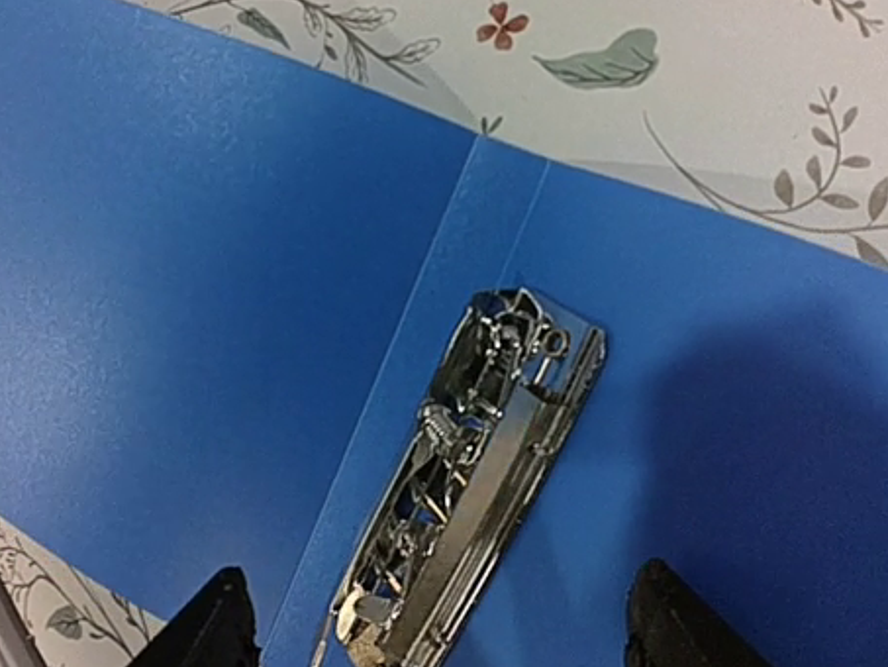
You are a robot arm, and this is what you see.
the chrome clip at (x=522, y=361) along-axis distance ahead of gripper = 2 inches
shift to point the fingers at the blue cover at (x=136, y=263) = 3 inches left, 1 inch up
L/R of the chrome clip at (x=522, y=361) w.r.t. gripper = Right
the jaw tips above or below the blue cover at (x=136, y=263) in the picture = Below
